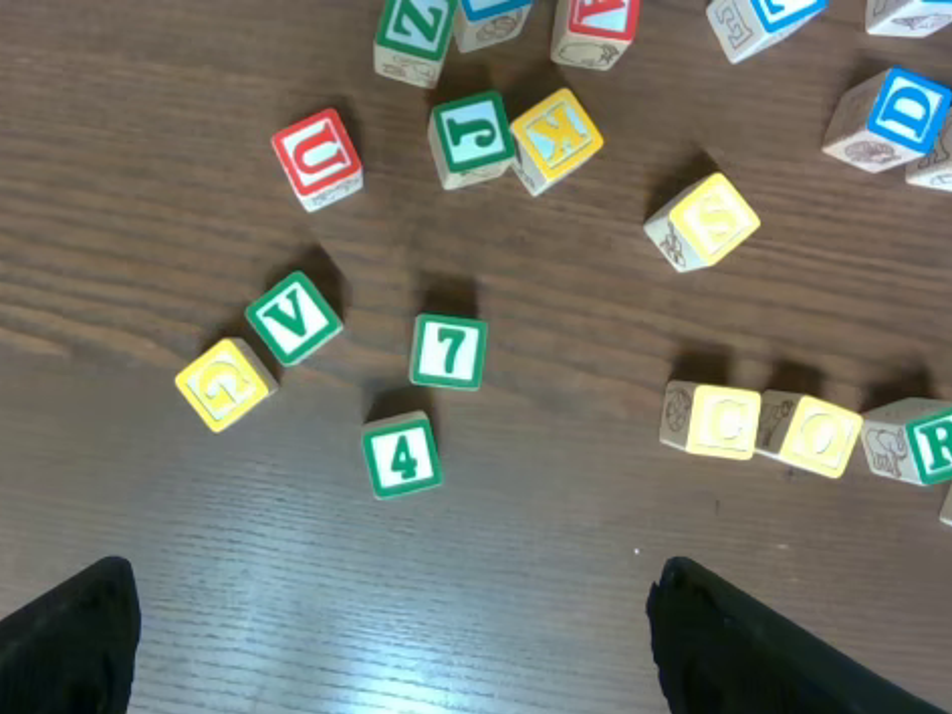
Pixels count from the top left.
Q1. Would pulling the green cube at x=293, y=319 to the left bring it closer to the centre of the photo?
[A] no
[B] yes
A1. A

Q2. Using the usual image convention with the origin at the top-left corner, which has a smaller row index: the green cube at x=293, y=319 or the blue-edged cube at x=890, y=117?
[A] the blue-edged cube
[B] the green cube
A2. A

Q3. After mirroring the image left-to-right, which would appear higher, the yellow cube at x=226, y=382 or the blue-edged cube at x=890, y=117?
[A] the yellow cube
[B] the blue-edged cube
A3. B

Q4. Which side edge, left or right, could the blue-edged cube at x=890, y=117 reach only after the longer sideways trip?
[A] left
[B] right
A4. A

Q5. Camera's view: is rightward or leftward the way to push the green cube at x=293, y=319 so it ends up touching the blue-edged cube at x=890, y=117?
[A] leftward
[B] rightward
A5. B

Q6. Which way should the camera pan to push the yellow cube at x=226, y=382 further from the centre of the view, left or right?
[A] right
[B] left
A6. A

